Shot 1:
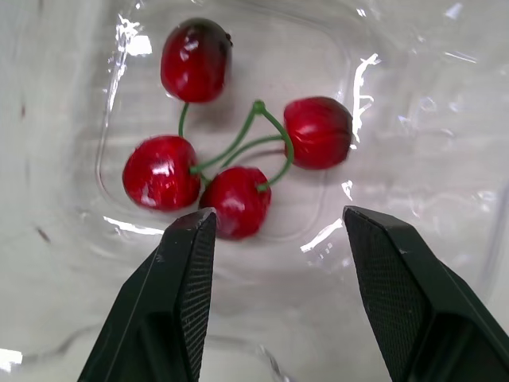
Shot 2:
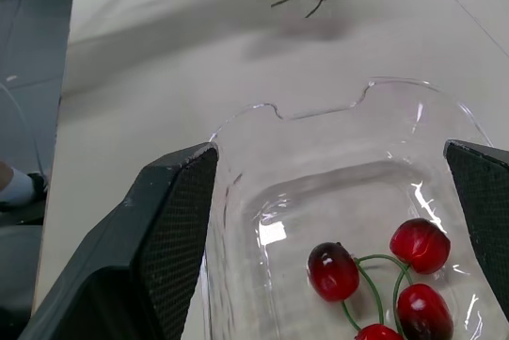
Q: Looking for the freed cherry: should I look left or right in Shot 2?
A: right
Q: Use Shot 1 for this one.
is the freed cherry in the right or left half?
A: left
